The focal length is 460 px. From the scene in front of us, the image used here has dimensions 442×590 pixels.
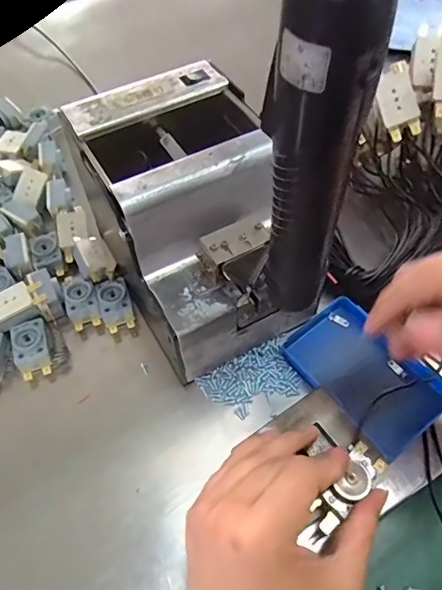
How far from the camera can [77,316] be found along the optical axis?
0.390m

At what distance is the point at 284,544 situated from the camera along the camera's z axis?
8.55 inches

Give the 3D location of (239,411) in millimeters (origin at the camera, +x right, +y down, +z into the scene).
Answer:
(14, 88, 349)

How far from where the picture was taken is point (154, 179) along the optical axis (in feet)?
0.942

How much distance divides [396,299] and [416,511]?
0.559 ft

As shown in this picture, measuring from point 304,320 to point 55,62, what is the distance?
1.622 ft

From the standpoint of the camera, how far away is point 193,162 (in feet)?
0.975

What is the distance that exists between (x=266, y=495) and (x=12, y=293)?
10.39 inches

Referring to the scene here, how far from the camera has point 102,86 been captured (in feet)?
2.239

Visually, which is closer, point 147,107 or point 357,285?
point 147,107

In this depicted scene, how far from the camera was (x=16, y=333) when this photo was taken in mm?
375

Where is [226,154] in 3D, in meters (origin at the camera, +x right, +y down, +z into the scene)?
(0.003, -0.090, 0.296)

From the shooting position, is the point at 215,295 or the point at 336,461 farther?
the point at 215,295

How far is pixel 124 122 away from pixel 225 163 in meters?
0.088

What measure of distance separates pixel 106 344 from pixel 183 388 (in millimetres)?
80

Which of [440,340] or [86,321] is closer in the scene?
[440,340]

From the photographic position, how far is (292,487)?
231 millimetres

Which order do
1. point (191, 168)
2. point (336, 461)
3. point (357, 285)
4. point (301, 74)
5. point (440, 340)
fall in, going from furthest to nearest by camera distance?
point (357, 285), point (191, 168), point (336, 461), point (440, 340), point (301, 74)

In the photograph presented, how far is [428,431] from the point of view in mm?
335

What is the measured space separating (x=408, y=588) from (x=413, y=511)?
46 mm

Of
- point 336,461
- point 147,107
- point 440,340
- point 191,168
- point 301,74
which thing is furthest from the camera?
point 147,107

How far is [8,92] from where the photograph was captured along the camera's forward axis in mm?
606

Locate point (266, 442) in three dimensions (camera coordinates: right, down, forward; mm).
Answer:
(28, 93, 293)
